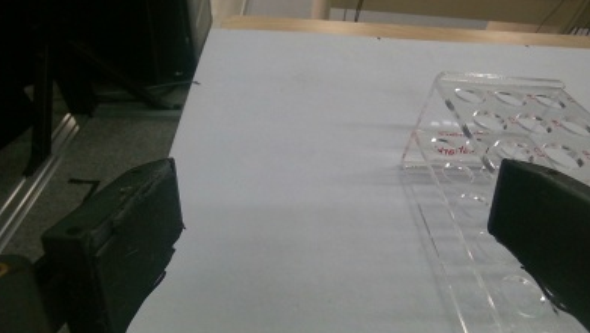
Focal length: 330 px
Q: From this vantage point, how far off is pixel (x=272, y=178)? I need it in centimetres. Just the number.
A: 21.8
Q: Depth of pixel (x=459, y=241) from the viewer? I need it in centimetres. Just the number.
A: 19.5
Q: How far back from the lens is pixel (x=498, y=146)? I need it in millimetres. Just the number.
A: 149
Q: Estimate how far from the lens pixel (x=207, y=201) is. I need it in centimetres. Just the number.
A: 20.2
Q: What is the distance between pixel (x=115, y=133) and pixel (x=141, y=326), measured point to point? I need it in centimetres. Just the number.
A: 128.9
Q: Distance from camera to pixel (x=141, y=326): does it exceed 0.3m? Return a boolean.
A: False
